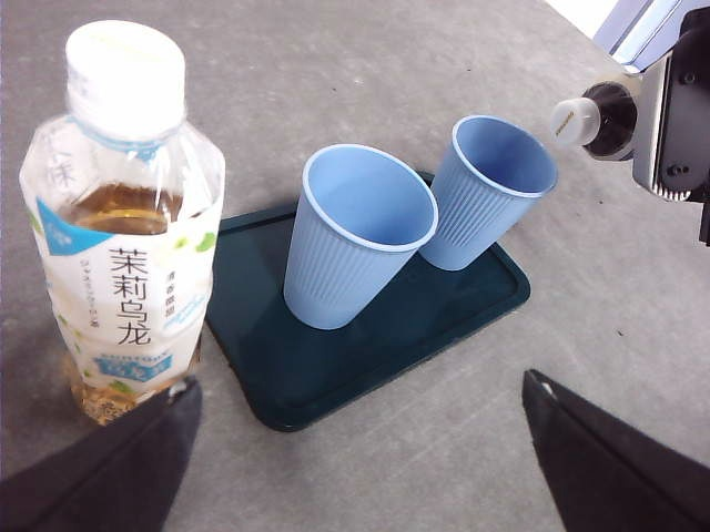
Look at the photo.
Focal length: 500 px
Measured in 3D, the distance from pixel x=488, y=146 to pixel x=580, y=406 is 330 millimetres.
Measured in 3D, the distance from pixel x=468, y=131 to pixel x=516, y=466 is 244 millimetres.
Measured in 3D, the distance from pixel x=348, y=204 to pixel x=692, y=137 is 196 millimetres.
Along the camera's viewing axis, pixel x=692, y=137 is 231 millimetres out.
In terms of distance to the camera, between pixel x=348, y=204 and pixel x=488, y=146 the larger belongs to pixel x=488, y=146.
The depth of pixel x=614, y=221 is 574 millimetres.
